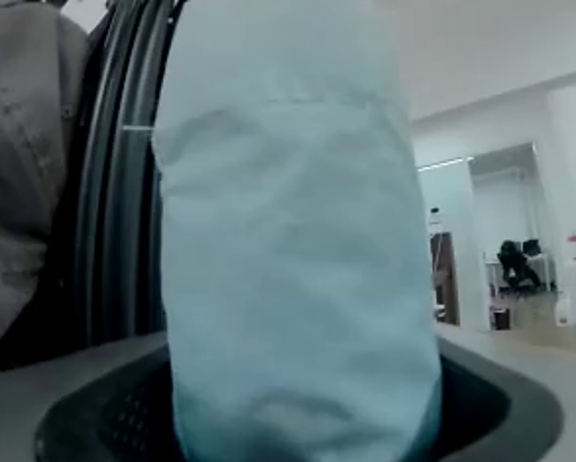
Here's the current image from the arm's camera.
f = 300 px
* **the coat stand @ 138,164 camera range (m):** 0.16
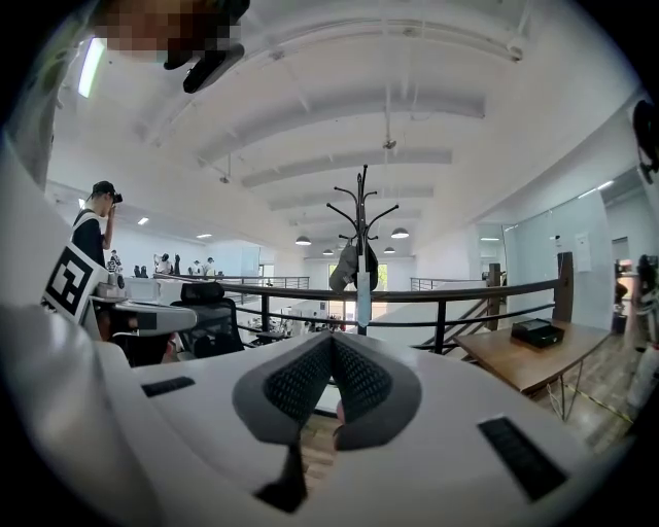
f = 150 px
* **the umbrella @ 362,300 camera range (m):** 0.72
